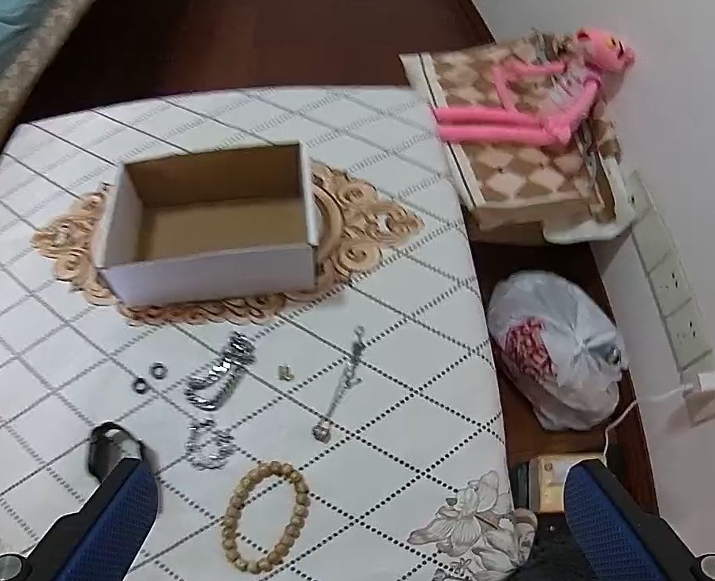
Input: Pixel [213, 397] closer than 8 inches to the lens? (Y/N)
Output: N.
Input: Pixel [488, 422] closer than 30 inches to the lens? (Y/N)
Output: Y.
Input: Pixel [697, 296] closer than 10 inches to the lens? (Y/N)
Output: N.
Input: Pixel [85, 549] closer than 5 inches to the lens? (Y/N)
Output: Y.
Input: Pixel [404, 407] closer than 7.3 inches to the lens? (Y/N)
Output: N.
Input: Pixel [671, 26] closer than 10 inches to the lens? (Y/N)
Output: N.
